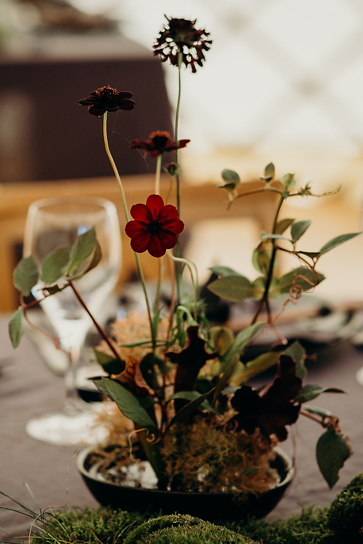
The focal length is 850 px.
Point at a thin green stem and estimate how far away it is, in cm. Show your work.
Pixel: (176, 160)
Edges: (178, 301), (180, 51)
Size in the image = √((180 - 178)² + (301 - 51)²) = 250 px
Real size ≈ 19.1 cm
Depth = focal length × real size / size in the image = 850 × 19.1 / 250 = 64.9 cm
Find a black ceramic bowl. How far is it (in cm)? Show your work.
Pixel: (187, 500)
Edges: (90, 490), (281, 498)
Size in the image = √((281 - 90)² + (498 - 490)²) = 191 px
Real size ≈ 15.2 cm
Depth = focal length × real size / size in the image = 850 × 15.2 / 191 = 67.6 cm
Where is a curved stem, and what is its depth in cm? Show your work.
Pixel: (127, 219)
Edges: (105, 111), (154, 343)
Size in the image = √((154 - 105)² + (343 - 111)²) = 237 px
Real size ≈ 17.8 cm
Depth = focal length × real size / size in the image = 850 × 17.8 / 237 = 63.8 cm
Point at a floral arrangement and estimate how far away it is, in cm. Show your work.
Pixel: (179, 338)
Edges: (159, 34), (231, 491)
Size in the image = √((231 - 159)² + (491 - 34)²) = 463 px
Real size ≈ 37.0 cm
Depth = focal length × real size / size in the image = 850 × 37.0 / 463 = 67.9 cm
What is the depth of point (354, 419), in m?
0.96
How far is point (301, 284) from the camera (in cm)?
68.0
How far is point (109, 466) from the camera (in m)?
0.75
